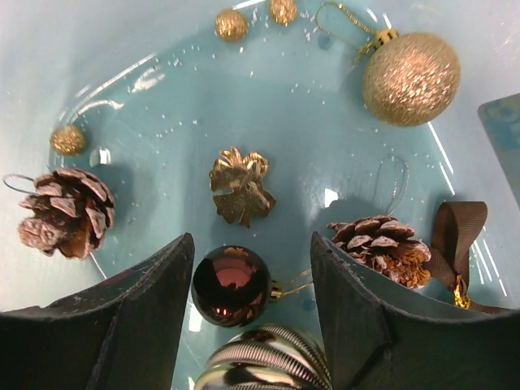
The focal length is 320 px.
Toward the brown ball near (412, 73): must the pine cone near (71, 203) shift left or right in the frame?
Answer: right
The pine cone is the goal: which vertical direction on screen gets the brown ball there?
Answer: down
